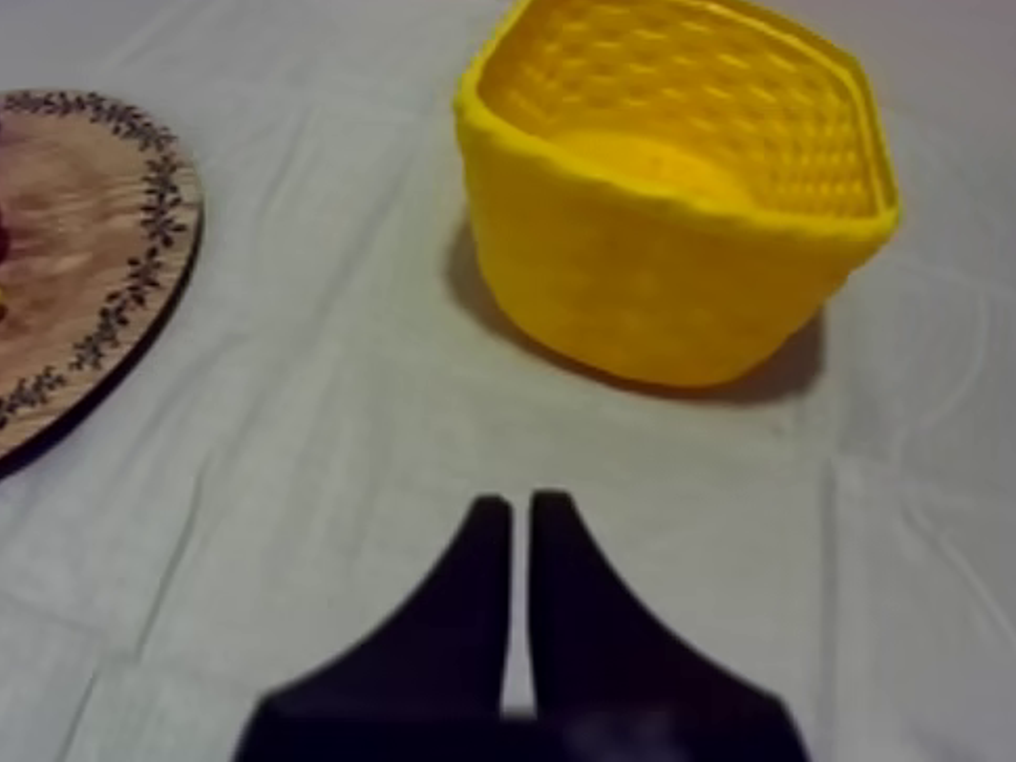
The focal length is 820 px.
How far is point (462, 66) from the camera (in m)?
0.513
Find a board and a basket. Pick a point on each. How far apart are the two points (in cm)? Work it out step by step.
Board: pixel (91, 173), depth ≈ 37.9 cm
Basket: pixel (635, 225), depth ≈ 27.5 cm
Offset across the image ≈ 28.1 cm
Depth offset = 37.9 - 27.5 = 10.4 cm
Straight-line distance = sqrt(offset across the image^2 + depth offset^2) = sqrt(28.1^2 + 10.4^2) = 30.0 cm
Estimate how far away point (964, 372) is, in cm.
39.9
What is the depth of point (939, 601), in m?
0.302
